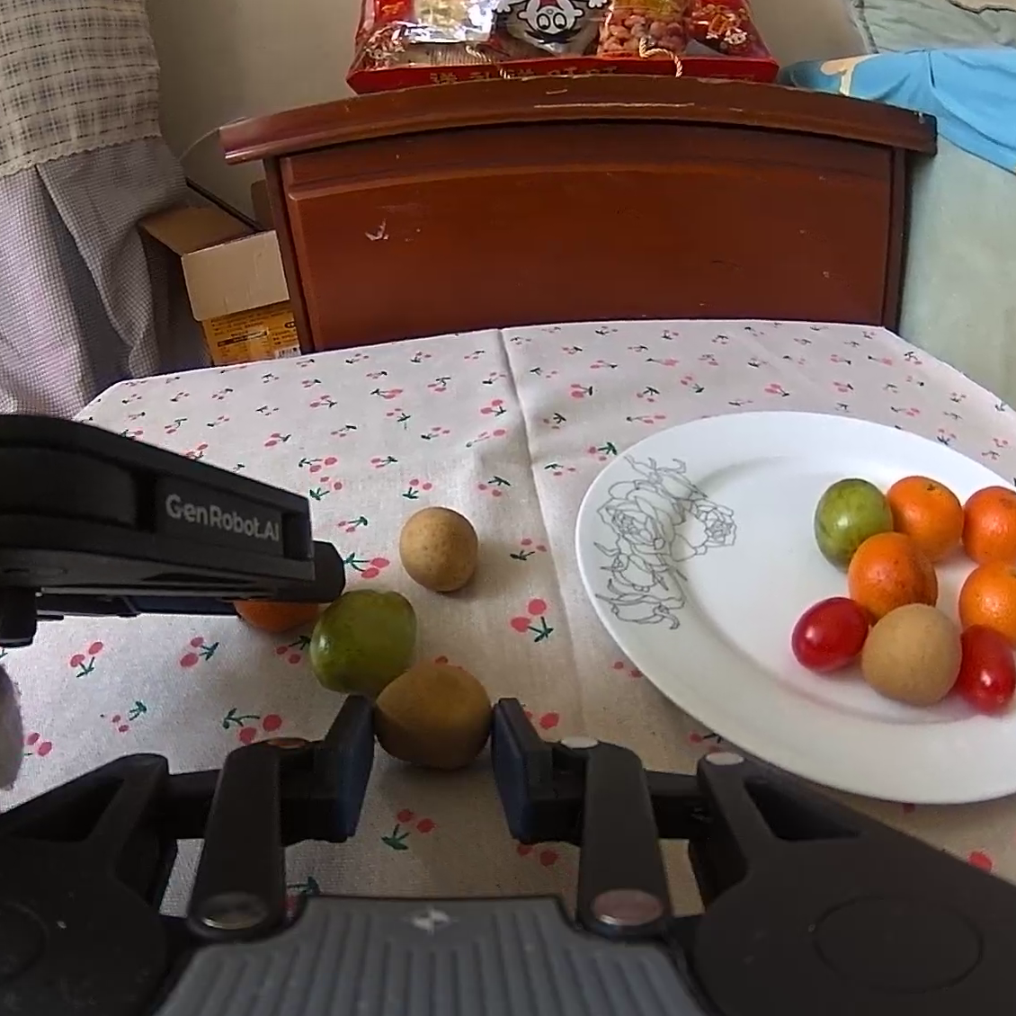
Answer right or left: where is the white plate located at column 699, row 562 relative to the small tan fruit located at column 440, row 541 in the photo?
Right.

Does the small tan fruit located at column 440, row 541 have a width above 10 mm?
Yes.

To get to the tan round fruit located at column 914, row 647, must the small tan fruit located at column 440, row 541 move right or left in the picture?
Right.

